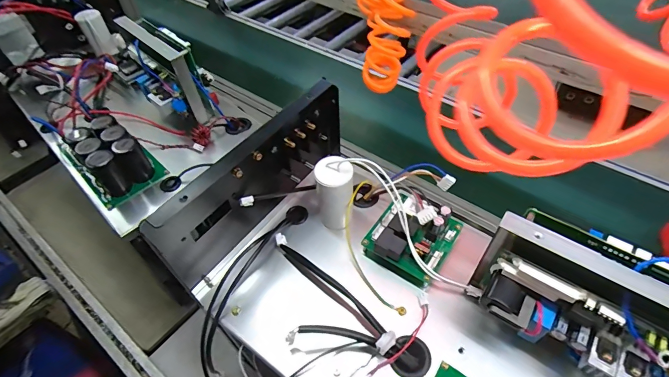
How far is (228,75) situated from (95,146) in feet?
3.18

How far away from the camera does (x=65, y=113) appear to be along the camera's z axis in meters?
0.59

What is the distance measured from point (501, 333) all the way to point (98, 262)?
0.77 meters

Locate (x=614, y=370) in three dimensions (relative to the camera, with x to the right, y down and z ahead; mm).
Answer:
(229, 148, 304)

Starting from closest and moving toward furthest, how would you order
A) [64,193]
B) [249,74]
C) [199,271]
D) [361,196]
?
1. [199,271]
2. [361,196]
3. [64,193]
4. [249,74]

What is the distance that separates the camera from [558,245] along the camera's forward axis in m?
0.30

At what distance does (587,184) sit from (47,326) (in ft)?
3.91

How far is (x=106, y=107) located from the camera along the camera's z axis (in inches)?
24.63

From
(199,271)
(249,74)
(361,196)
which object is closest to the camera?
(199,271)

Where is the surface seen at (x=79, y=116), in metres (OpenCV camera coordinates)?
(-0.411, -0.117, 0.600)

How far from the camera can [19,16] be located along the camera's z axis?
1.948 ft

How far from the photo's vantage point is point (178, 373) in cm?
60.9

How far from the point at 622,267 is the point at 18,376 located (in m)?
1.05

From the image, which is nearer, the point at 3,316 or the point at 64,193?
the point at 3,316

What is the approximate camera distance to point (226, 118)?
59.3 cm

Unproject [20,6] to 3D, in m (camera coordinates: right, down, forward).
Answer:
(-0.499, -0.289, 0.591)

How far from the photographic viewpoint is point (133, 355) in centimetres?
62.7

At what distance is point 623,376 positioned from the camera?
0.30 meters

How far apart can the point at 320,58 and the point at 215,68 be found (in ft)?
1.33

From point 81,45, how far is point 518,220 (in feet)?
2.71

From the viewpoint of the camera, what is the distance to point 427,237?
444 millimetres

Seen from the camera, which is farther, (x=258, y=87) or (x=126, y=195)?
(x=258, y=87)
